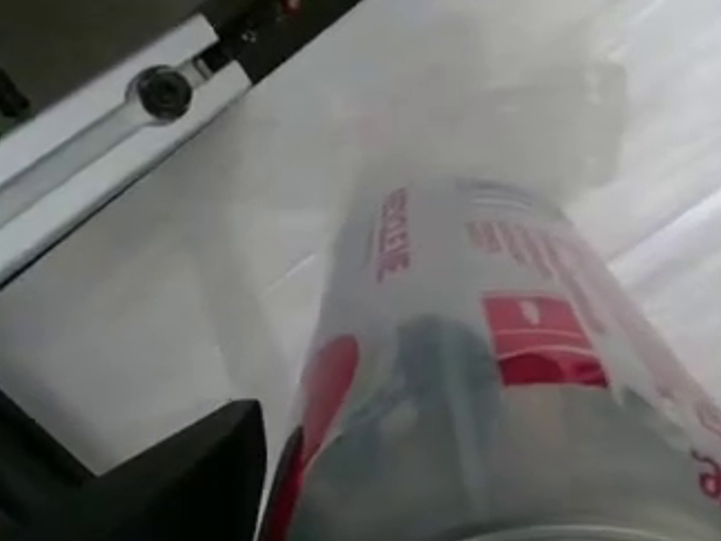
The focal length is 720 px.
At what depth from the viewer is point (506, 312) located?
0.10 meters

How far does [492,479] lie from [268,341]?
12.9 cm

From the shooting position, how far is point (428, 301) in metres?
0.10

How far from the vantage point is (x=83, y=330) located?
19.4 cm

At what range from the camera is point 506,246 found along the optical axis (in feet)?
0.40

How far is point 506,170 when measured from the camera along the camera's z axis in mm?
173

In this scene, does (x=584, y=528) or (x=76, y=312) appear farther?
(x=76, y=312)

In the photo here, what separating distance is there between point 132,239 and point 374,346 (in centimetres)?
10.7

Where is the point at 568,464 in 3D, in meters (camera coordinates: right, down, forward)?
(0.021, 0.020, 0.070)

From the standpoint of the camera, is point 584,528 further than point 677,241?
No

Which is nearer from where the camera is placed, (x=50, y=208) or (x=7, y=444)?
(x=50, y=208)

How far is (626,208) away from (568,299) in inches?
3.28

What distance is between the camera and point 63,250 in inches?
7.36

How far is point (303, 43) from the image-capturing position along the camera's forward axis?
16.6 centimetres

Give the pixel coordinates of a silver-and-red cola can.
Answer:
[539,366]

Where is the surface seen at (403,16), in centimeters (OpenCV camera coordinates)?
(1.0, -5.6, 16.3)

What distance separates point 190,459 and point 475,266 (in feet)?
0.18

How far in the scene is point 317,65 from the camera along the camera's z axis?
16.8 cm
